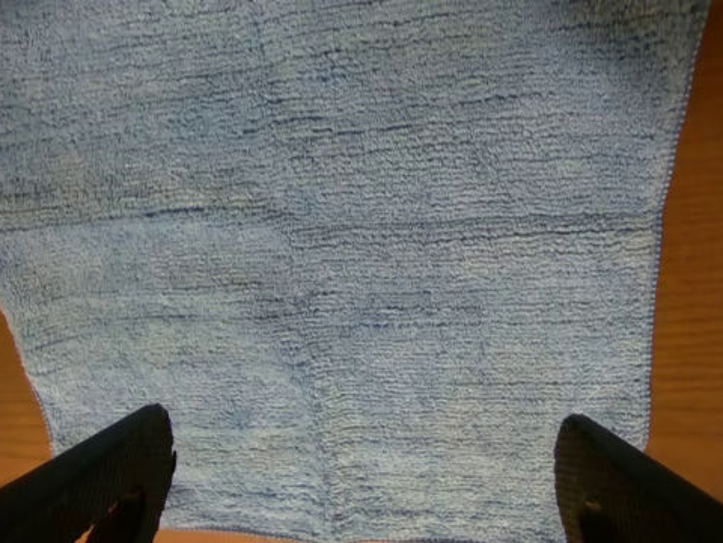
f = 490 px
Operator: Depth estimate for the cloth at column 335, row 227, please. (Unit: mm)
Robot: ~204 millimeters.
Operator: How much distance separates the camera from the spot at pixel column 119, row 27, in mm?
Robot: ~192 millimeters.
Operator: how far apart the spot at pixel column 214, row 480 and the cloth at column 335, row 227
(Unit: mm)
Robot: ~158 millimeters.
Operator: distance from camera to the spot at pixel column 573, row 156, in mm?
Robot: ~180 millimeters.
